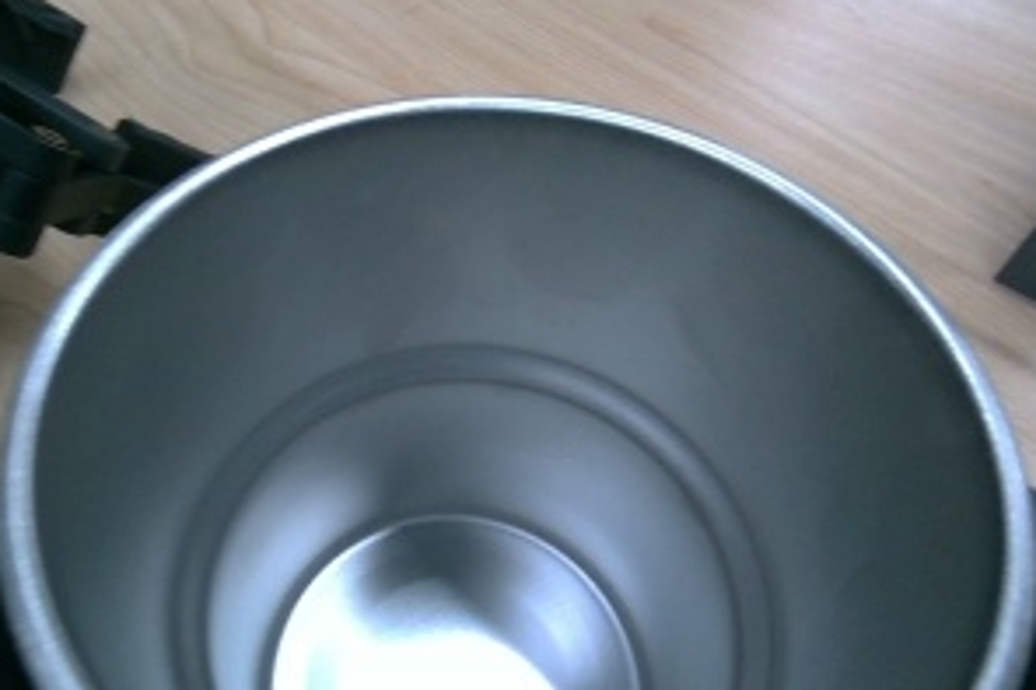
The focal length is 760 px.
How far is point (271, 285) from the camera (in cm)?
8.3
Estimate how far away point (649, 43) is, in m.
0.25
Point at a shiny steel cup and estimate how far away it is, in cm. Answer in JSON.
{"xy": [512, 520], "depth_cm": 11.5}
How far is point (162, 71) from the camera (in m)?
0.24
